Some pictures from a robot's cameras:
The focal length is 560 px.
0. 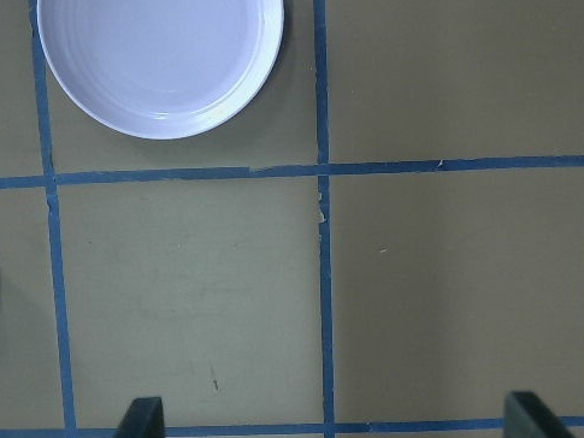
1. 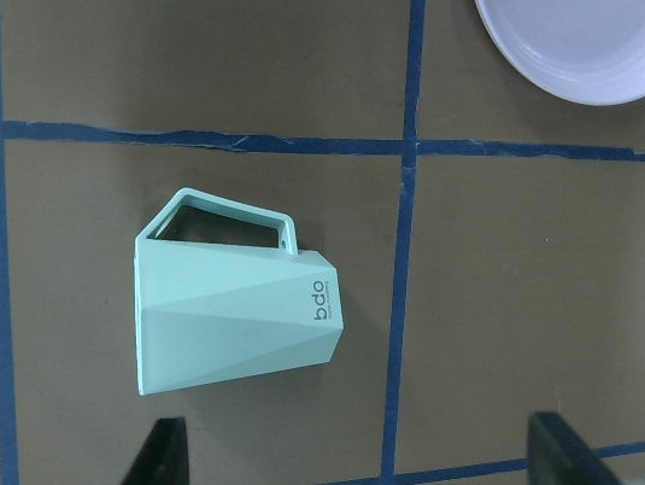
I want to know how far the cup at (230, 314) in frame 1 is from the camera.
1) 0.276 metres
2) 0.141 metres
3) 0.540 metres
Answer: 1
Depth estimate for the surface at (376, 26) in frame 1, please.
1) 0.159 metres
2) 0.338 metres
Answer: 2
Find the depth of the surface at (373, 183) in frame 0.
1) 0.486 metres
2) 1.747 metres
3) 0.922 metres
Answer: 1
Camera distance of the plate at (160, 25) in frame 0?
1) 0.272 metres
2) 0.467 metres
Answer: 2
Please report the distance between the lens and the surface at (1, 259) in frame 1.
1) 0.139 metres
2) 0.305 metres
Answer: 2
